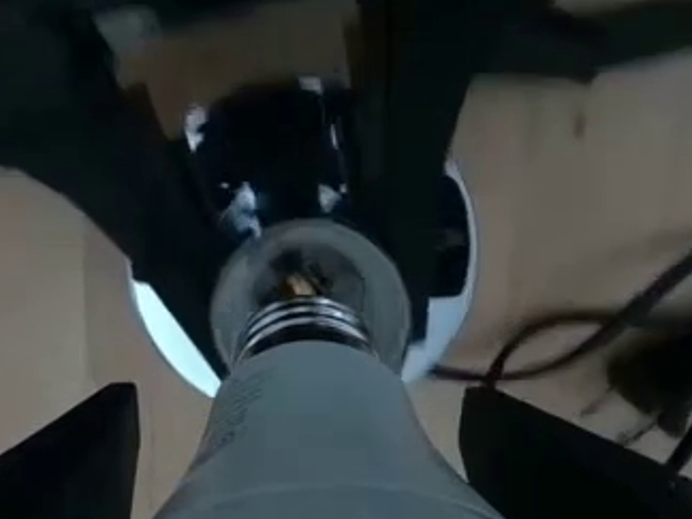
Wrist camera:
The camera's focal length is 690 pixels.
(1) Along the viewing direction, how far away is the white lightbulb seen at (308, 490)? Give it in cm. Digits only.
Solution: 6.5
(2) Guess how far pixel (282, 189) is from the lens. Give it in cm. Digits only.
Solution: 16.5
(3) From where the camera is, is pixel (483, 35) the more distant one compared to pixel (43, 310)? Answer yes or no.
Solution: no
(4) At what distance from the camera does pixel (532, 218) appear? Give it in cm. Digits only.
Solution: 22.4
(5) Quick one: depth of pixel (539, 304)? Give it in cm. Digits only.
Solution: 23.0
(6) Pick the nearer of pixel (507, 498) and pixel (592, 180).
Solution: pixel (507, 498)
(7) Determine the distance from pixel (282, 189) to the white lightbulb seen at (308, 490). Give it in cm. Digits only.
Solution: 10.8
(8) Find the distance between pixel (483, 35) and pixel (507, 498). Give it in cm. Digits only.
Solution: 8.5
